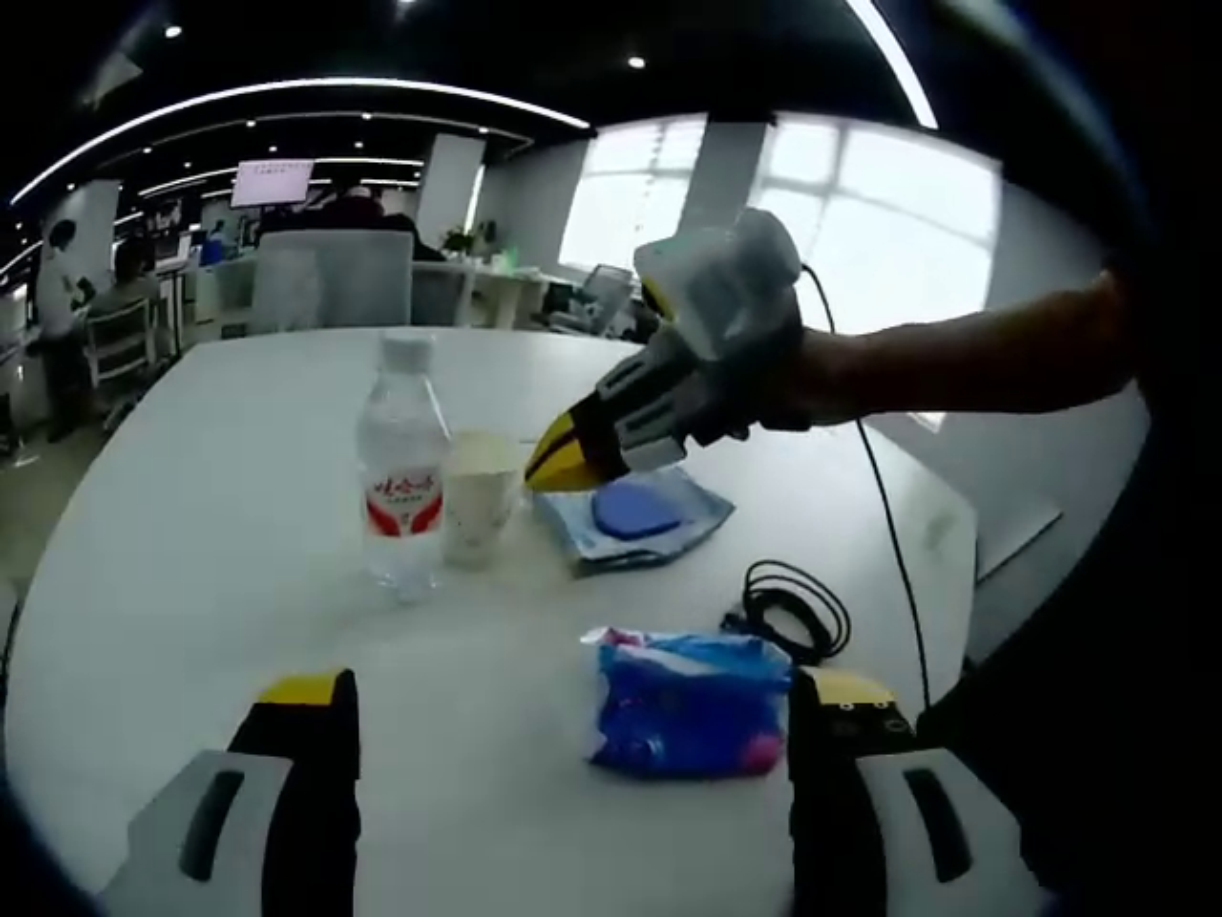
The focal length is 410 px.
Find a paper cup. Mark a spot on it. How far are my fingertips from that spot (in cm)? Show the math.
Where the fingertips would meet: at (584, 642), depth ≈ 12.4 cm
Paper cup: at (485, 463), depth ≈ 27.9 cm
Forward = object depth − fingertip depth = 27.9 − 12.4 = 15.5 cm
Right of the fingertips ≈ -7.3 cm
Down from the fingertips ≈ -6.7 cm
Straight-line distance = √(forward² + right² + down²) = √(15.5² + (-7.3)² + (-6.7)²) = 18.4 cm
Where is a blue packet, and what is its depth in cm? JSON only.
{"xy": [694, 702], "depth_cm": 20.7}
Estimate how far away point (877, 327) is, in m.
1.871
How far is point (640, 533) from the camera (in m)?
0.369
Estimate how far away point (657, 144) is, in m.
2.943
